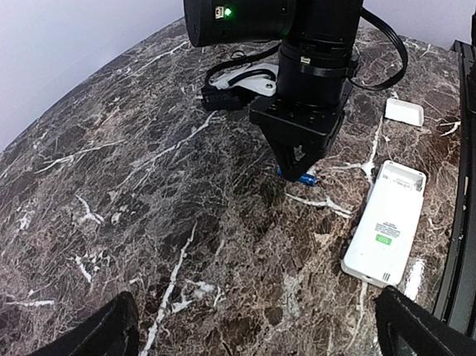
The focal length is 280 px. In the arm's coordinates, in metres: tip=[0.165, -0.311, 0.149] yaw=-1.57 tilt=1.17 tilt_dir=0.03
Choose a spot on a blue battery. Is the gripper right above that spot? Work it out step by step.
Blue battery: pixel (306, 178)
Spot straight below the gripper: (271, 345)
Error right in the image: about 0.043 m
Error up in the image: about 0.162 m
Image right, in the arm's axes = (cos(yaw), sin(yaw)) = (cos(-1.57), sin(-1.57)) = (0.001, -1.000)
Image up, in the arm's axes = (-sin(yaw), cos(yaw)) = (1.000, 0.001)
Move = error right * image right + error up * image up = 0.043 * (0.001, -1.000) + 0.162 * (1.000, 0.001) = (0.162, -0.043) m
Target = tip + move = (0.165, -0.311) + (0.162, -0.043) = (0.327, -0.354) m
Distance to move = sqrt(0.162^2 + (-0.043)^2) = 0.168 m
Lined up (within 0.02 m)? 0.168 >= 0.02, so no
